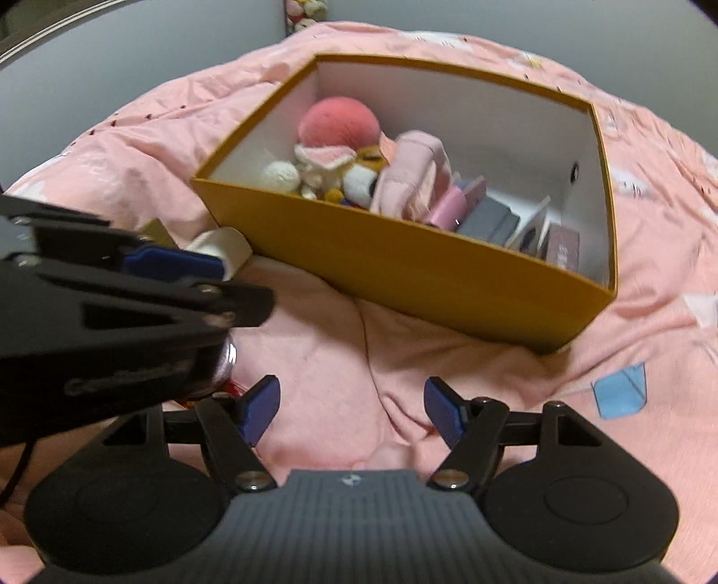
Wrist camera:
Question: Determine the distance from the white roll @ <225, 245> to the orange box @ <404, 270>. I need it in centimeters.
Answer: ~15 cm

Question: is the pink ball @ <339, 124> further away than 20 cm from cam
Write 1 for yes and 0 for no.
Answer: 1

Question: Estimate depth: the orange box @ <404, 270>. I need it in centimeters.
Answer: ~23 cm

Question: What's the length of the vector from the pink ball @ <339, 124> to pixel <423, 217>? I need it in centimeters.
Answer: ~15 cm

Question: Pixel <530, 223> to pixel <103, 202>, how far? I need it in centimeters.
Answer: ~34 cm

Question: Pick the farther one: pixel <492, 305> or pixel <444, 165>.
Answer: pixel <444, 165>

